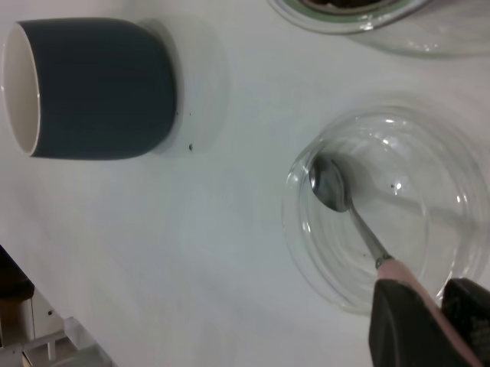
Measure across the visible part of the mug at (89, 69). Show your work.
Real span ≈ 8.9 cm
Edges: (89, 17), (89, 160)
Apparent span = 160 − 17 = 143 px
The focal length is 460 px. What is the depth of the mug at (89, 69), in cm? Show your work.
Distance = focal length × real span ÷ apparent span = 460 × 8.9 ÷ 143 = 28.6 cm
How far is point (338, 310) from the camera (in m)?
0.232
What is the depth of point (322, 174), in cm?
21.5
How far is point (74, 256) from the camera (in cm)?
51.5
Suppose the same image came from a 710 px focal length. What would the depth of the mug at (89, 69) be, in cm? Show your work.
Distance = focal length × real span ÷ apparent span = 710 × 8.9 ÷ 143 = 44.2 cm
